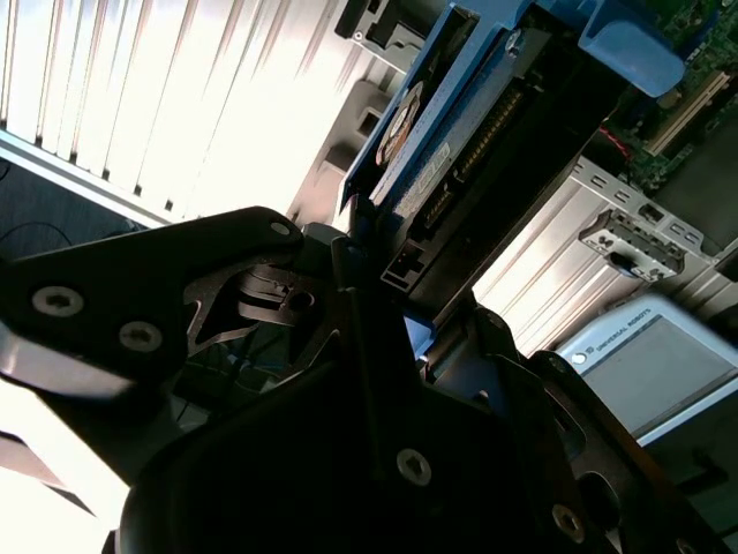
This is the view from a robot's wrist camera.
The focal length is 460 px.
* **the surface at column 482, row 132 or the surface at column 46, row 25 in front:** the surface at column 482, row 132
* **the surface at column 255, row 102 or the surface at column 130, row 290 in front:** the surface at column 130, row 290
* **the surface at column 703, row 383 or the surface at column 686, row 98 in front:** the surface at column 686, row 98
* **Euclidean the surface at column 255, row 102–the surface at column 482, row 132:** 17 inches
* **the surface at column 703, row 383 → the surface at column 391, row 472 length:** 28 inches
